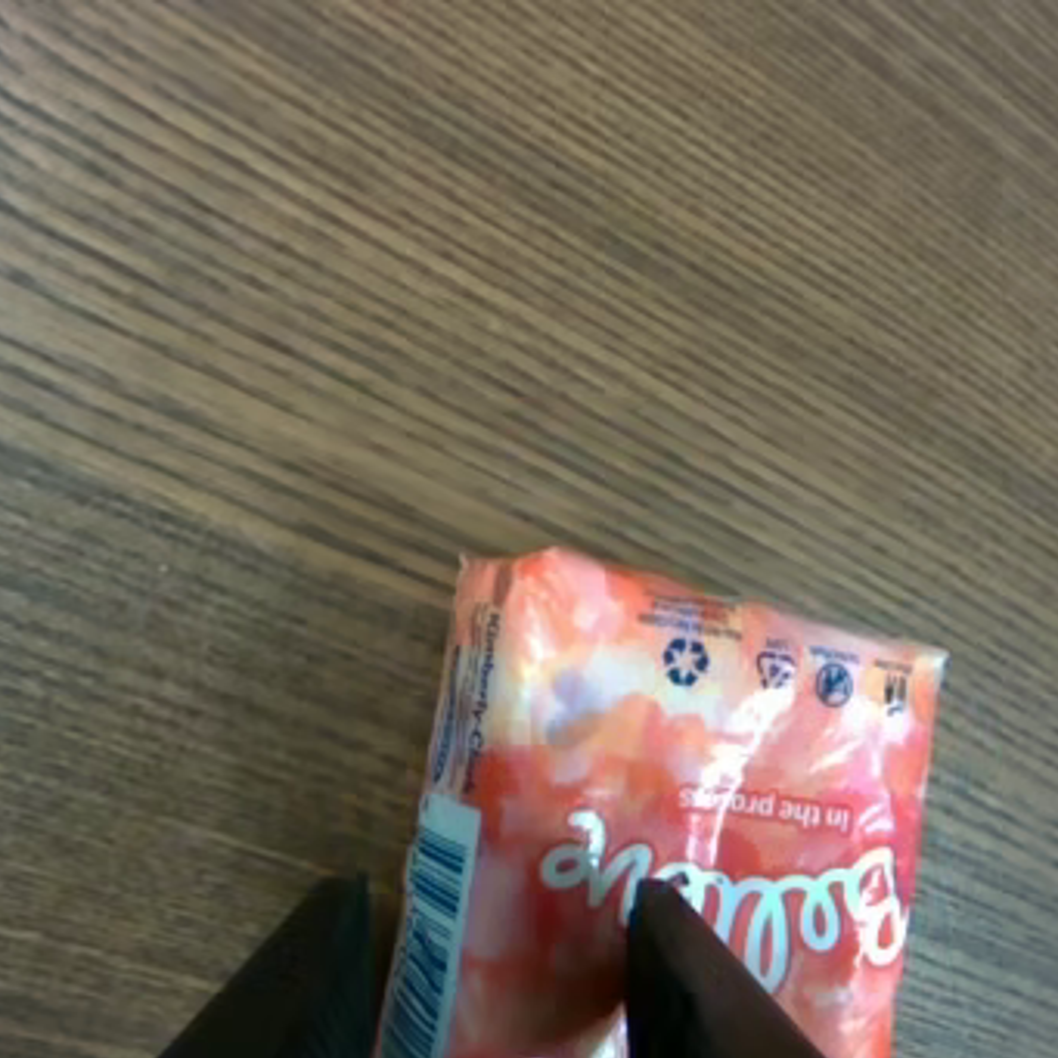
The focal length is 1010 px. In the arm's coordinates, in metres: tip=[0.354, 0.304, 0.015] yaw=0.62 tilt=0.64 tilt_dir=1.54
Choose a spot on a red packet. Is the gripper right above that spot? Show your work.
Red packet: pixel (687, 733)
Spot straight below the gripper: (493, 925)
Gap right in the picture ≈ 0.019 m
Gap up in the picture ≈ 0.017 m
Picture right, in the arm's axes = (cos(yaw), sin(yaw)) = (cos(0.62), sin(0.62)) = (0.814, 0.581)
Picture up, in the arm's axes = (-sin(yaw), cos(yaw)) = (-0.581, 0.814)
Move = gap right · picture right + gap up · picture up = 0.019 · (0.814, 0.581) + 0.017 · (-0.581, 0.814) = (0.006, 0.025) m
New position = tip + move = (0.354, 0.304) + (0.006, 0.025) = (0.360, 0.329) m
Distance to move = √(0.006² + 0.025²) = 0.026 m
Lined up (within 0.02 m)? 0.026 ≥ 0.02, so no
